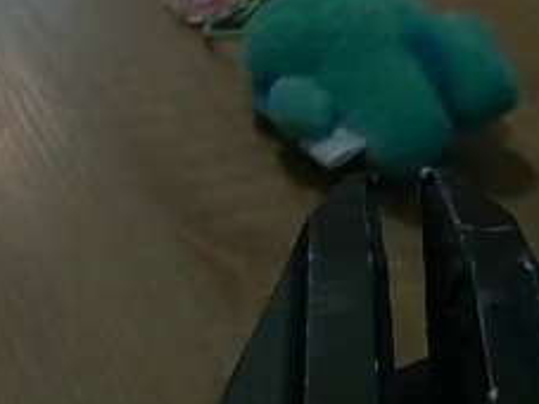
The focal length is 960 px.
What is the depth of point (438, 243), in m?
0.096
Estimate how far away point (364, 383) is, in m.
0.073
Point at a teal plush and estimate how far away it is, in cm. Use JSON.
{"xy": [373, 65], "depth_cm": 31.8}
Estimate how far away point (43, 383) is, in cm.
22.6
